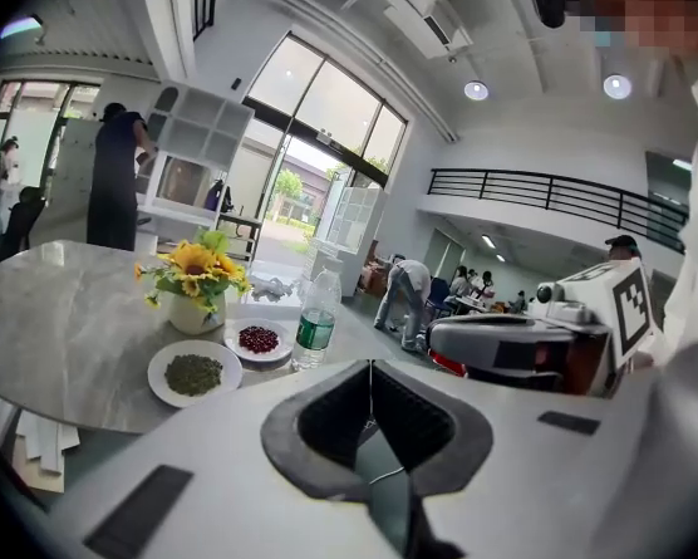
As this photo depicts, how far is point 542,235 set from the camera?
8.366ft

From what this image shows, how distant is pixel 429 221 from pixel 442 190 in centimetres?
104.7

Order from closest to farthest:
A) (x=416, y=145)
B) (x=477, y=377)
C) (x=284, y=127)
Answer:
1. (x=477, y=377)
2. (x=284, y=127)
3. (x=416, y=145)

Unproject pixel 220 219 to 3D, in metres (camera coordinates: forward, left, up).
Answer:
(2.578, 2.006, 0.893)

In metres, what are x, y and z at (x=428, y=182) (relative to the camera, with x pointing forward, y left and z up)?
(4.612, -2.211, 2.714)

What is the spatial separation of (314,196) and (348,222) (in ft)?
3.599

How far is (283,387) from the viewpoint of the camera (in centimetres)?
7.4

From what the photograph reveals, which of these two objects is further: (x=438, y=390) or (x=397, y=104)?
(x=397, y=104)

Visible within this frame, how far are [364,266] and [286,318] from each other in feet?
11.467

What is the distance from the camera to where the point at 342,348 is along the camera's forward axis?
1.585 ft

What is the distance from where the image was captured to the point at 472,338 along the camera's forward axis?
0.341 feet

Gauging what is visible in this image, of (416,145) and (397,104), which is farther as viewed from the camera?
(416,145)

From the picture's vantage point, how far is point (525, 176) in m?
2.673

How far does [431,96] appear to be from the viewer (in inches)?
126.35

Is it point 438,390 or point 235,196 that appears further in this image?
point 235,196

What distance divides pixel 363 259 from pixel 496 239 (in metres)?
4.193

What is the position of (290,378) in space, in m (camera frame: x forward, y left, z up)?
(0.083, 0.028, -0.046)

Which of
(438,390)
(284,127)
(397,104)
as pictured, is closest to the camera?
(438,390)

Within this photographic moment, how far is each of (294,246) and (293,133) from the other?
7.380 ft

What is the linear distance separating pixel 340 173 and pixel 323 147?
28.24 inches

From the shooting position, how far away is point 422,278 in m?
2.084

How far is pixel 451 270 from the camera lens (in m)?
6.093

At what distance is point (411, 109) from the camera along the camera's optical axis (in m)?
3.505
